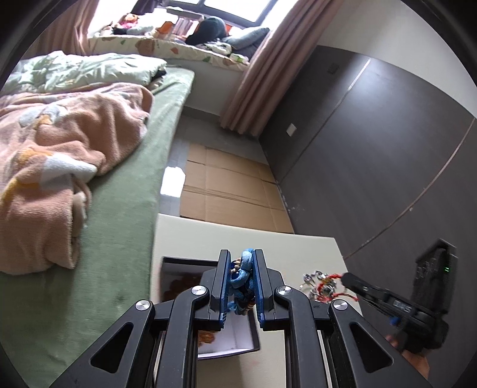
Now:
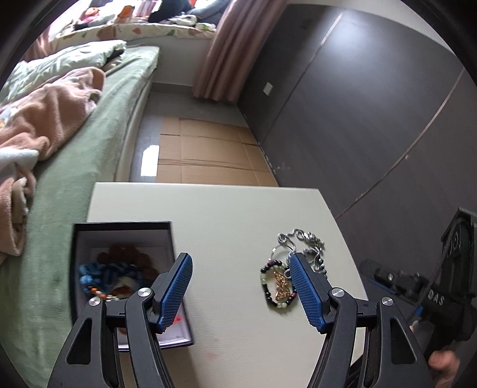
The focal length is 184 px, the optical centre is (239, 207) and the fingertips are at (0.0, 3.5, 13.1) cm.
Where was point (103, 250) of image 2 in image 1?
[173, 279]
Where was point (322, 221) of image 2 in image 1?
[335, 264]
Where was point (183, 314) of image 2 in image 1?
[247, 326]
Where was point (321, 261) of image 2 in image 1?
[333, 296]
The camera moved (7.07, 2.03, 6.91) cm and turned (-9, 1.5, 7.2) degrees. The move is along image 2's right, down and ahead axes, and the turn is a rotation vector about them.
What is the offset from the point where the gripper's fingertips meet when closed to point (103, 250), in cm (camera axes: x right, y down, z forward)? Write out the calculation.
In image 1: (173, 279)
Lens distortion: too large to triangulate
Depth by eye ~ 15.6 cm
Right of the camera ~ -14.9 cm
Down from the camera ~ 4.7 cm
Offset = (right, down, depth) - fingertips = (-14.9, 4.7, 15.6) - (0.0, 3.5, 13.1) = (-14.9, 1.2, 2.5) cm
Between the fingers? no
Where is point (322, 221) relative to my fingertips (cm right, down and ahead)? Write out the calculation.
In image 1: (335, 264)
Lens distortion: too large to triangulate
Depth by eye ~ 33.9 cm
Right of the camera ~ 16.3 cm
Down from the camera ~ 2.7 cm
Offset = (right, down, depth) - fingertips = (16.3, 2.7, 33.9) - (0.0, 3.5, 13.1) = (16.3, -0.8, 20.8) cm
Between the fingers? no
